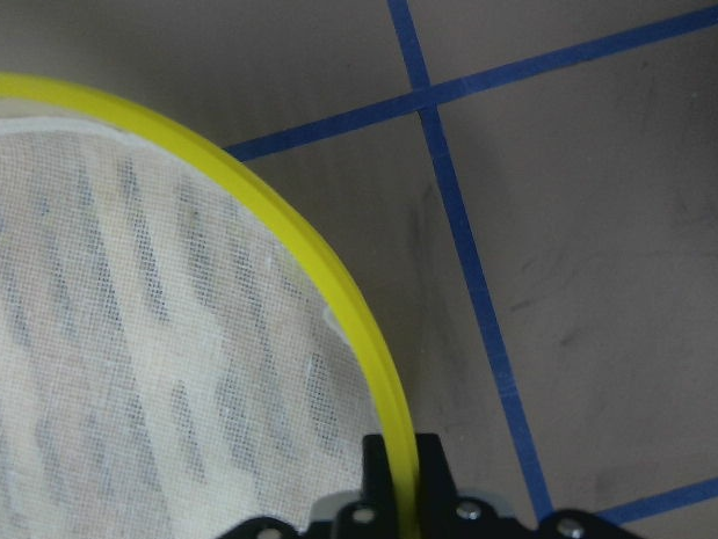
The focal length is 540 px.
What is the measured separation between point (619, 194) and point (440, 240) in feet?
0.317

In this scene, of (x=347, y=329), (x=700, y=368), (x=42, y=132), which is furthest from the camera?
(x=700, y=368)

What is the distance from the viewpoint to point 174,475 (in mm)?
173

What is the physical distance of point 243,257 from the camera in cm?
17.1

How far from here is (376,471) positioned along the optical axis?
0.135 m

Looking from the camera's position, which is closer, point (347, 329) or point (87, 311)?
point (347, 329)

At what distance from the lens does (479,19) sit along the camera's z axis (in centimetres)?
27.8

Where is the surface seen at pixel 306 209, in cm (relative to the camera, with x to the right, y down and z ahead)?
(-2.7, -3.2, 28.1)

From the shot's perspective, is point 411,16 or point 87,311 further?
point 411,16

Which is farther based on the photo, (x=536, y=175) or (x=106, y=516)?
(x=536, y=175)

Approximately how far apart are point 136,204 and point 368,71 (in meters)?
0.154

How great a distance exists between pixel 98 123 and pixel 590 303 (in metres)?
0.239

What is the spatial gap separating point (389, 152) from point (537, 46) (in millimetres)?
95

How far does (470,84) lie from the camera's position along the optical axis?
0.278 meters

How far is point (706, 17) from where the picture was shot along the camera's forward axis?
0.275 meters

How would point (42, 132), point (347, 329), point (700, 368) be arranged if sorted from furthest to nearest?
1. point (700, 368)
2. point (42, 132)
3. point (347, 329)

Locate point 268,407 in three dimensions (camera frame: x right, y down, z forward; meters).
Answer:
(-0.029, 0.044, 0.171)

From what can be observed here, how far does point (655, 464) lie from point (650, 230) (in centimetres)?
12.2

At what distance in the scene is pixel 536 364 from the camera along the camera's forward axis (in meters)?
0.279

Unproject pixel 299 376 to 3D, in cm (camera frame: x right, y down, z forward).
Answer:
(-1.9, 3.4, 17.0)

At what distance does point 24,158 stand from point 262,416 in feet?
0.370

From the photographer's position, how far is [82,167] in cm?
17.3

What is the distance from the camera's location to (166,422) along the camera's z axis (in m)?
0.174
